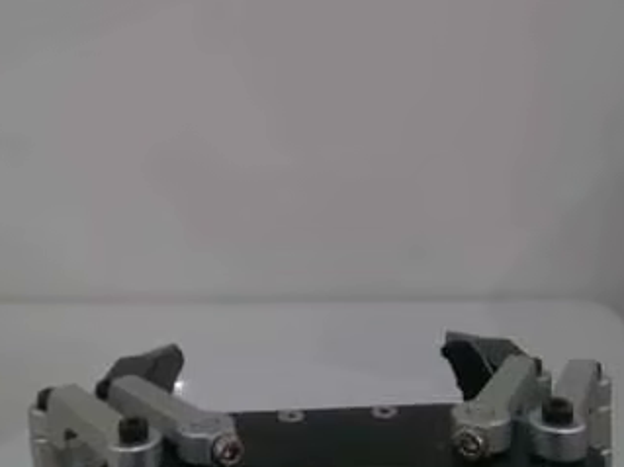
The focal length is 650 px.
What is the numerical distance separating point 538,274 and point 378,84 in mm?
210

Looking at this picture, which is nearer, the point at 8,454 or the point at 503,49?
the point at 8,454

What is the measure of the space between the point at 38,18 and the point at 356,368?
0.355m

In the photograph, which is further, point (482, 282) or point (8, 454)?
point (482, 282)

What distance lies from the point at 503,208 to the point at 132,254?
1.022 feet

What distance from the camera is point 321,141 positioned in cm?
51.1

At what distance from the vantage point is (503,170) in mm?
517

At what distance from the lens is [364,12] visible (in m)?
0.476

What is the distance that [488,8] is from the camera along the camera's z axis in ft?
1.555

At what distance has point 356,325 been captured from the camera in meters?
0.513

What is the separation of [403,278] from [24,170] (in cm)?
32.9

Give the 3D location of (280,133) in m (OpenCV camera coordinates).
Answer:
(-0.025, -0.079, 0.509)

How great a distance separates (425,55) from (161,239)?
0.260m

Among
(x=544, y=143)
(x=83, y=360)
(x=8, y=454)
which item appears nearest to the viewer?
(x=8, y=454)

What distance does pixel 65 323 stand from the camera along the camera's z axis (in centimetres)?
52.0

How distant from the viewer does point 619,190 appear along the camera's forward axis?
522mm

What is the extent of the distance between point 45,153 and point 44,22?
0.104 m

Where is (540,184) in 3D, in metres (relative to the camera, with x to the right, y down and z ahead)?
(0.182, -0.039, 0.521)

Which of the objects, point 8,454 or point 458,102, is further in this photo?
point 458,102

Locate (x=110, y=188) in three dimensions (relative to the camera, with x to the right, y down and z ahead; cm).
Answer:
(-16.7, -3.7, 52.6)

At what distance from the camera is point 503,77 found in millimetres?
492

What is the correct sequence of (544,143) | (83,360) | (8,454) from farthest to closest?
(544,143) → (83,360) → (8,454)

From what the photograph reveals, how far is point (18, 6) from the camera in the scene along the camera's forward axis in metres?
0.477
